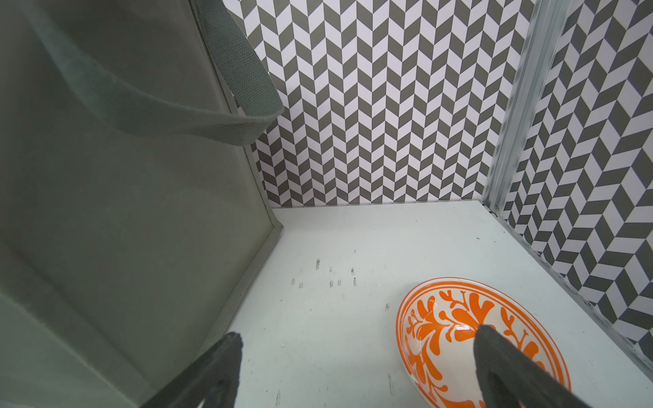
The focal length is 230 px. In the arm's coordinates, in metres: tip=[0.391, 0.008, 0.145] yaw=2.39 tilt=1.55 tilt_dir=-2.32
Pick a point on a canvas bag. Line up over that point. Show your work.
Canvas bag: pixel (141, 228)
Where the gripper would land: below the image
Gap right in the image ≈ -0.143 m
Gap up in the image ≈ 0.081 m
Image right, in the arm's axes = (cos(yaw), sin(yaw)) = (cos(2.39), sin(2.39)) = (-0.731, 0.683)
Image up, in the arm's axes = (-sin(yaw), cos(yaw)) = (-0.683, -0.731)
Move = gap right · image right + gap up · image up = -0.143 · (-0.731, 0.683) + 0.081 · (-0.683, -0.731) = (0.049, -0.157) m
Target = tip + move = (0.391, 0.008) + (0.049, -0.157) = (0.440, -0.149) m
Distance to move = √(0.049² + (-0.157)²) = 0.164 m
Lined up to begin with (within 0.02 m)? 0.164 ≥ 0.02, so no
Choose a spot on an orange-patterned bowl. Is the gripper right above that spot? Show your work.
Orange-patterned bowl: pixel (445, 308)
Where the gripper would land: below the image
Gap right in the image ≈ 0.118 m
Gap up in the image ≈ 0.113 m
Image right, in the arm's axes = (cos(yaw), sin(yaw)) = (cos(2.39), sin(2.39)) = (-0.731, 0.683)
Image up, in the arm's axes = (-sin(yaw), cos(yaw)) = (-0.683, -0.731)
Move = gap right · image right + gap up · image up = 0.118 · (-0.731, 0.683) + 0.113 · (-0.683, -0.731) = (-0.163, -0.002) m
Target = tip + move = (0.391, 0.008) + (-0.163, -0.002) = (0.228, 0.006) m
Distance to move = √((-0.163)² + (-0.002)²) = 0.163 m
Lined up (within 0.02 m)? 0.163 ≥ 0.02, so no
